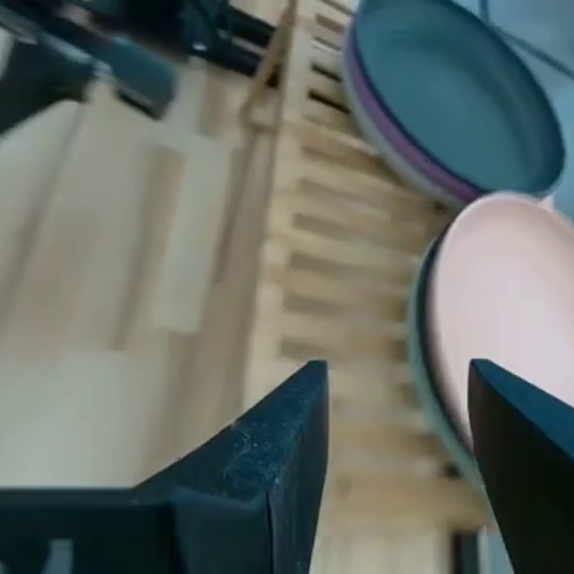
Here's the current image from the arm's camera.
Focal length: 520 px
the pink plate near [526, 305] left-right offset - Right 0.101 meters.
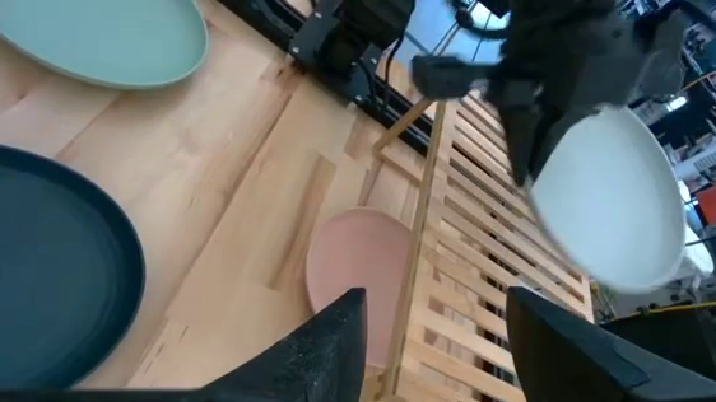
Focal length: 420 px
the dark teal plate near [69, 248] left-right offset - Left 0.268 meters.
